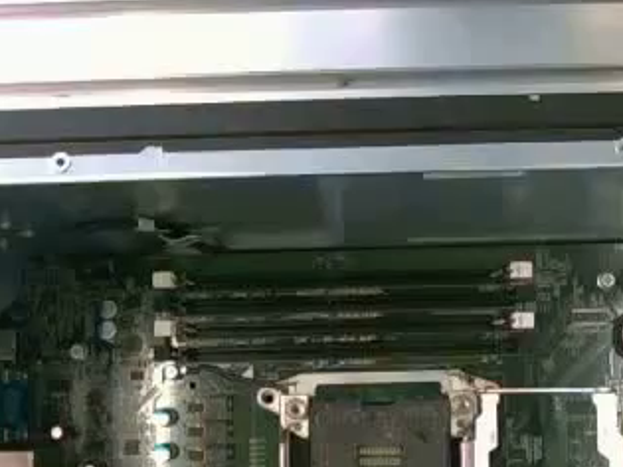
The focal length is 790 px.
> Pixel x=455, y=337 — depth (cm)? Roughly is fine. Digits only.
33
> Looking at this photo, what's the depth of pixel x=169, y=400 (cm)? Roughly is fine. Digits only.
33
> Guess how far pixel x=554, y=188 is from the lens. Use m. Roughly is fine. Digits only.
0.25
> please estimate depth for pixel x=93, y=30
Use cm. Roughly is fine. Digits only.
38
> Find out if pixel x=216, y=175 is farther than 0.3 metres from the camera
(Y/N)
N.
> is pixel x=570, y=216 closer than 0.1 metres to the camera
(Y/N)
N.
